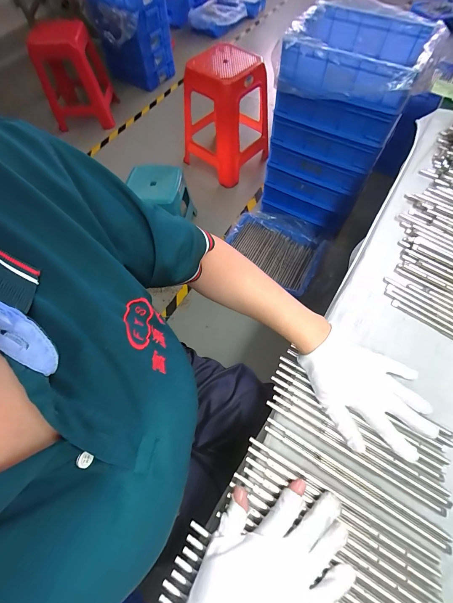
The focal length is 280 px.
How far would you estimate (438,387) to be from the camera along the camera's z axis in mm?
350

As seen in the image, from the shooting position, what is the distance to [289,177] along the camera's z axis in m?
1.201

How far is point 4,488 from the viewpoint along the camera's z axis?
12.9 centimetres

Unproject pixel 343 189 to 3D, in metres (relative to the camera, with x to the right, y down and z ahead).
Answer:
(0.460, -0.442, 1.092)

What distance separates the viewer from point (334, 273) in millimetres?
1237

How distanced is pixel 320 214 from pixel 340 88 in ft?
1.599

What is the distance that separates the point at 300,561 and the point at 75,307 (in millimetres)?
306

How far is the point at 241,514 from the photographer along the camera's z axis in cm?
27.3

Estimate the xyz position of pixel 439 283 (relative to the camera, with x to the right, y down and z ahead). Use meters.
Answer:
(0.315, -0.027, 0.411)

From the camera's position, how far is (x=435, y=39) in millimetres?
789

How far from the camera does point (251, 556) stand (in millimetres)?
253

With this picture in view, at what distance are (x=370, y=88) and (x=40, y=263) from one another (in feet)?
3.288

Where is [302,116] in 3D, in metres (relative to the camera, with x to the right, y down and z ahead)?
(0.268, -0.657, 0.984)

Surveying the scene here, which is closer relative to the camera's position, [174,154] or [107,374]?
[107,374]

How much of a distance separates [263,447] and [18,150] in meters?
0.350

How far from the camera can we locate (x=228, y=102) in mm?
1330

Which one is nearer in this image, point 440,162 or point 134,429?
point 134,429

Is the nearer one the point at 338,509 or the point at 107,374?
the point at 107,374

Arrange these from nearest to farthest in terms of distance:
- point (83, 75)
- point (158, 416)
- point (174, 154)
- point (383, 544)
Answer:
point (158, 416) < point (383, 544) < point (83, 75) < point (174, 154)

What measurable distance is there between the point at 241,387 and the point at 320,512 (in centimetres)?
21.6

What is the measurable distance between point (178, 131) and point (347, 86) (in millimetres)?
1536

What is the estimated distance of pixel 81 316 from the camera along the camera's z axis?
0.190 m

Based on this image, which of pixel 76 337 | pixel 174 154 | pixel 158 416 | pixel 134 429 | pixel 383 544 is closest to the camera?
pixel 76 337
